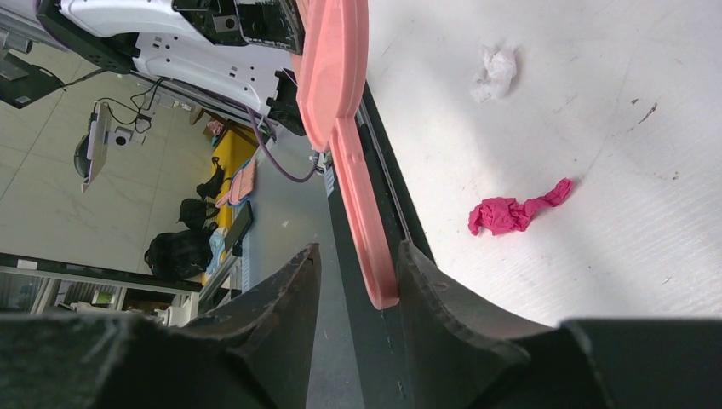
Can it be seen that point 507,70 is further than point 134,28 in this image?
No

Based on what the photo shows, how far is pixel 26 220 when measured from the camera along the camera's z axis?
2.34m

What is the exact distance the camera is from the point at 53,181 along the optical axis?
8.345 ft

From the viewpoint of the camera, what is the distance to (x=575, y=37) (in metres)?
0.35

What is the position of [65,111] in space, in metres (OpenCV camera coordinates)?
(-2.311, -0.755, 2.845)

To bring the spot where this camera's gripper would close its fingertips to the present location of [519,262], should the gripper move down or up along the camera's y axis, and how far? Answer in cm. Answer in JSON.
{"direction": "down", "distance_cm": 3.2}

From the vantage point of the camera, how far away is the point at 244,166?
1072 mm

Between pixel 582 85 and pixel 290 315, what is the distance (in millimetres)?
353

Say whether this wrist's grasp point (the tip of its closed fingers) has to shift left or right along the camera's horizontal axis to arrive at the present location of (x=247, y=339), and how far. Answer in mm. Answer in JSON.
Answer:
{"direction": "left", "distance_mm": 17}

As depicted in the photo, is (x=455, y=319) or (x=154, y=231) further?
(x=154, y=231)

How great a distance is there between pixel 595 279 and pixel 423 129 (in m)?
0.28

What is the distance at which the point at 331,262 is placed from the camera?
0.58 metres

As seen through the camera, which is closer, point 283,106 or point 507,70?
point 507,70

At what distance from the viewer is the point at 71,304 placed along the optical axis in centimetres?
250.4

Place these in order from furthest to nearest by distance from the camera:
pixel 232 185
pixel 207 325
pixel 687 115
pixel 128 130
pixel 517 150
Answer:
pixel 232 185, pixel 128 130, pixel 517 150, pixel 687 115, pixel 207 325

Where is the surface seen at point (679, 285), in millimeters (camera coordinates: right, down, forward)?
(208, 51, 238)

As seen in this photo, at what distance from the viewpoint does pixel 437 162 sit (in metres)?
0.45

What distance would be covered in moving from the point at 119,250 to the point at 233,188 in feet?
6.66

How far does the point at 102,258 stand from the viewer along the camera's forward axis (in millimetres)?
2479

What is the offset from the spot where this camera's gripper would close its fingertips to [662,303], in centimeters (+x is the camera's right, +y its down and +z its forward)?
(20.2, 4.6, 9.3)

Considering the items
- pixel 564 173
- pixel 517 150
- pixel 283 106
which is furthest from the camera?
pixel 283 106

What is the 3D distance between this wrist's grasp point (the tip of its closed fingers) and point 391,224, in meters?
0.35

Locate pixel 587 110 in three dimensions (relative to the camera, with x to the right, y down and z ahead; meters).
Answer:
(0.197, -0.085, 0.319)

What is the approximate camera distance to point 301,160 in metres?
0.79

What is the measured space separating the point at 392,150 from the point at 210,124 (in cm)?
332.3

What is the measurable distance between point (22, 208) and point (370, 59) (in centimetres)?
279.9

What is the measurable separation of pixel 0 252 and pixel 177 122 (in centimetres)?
167.1
